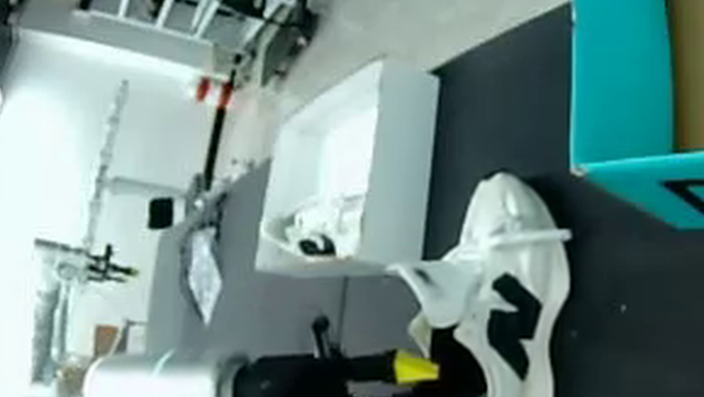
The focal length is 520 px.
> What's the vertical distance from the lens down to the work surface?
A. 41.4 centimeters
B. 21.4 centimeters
A
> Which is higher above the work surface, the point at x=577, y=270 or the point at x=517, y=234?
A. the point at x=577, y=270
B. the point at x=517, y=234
B
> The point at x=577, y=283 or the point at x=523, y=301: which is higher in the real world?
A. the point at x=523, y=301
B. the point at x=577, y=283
A
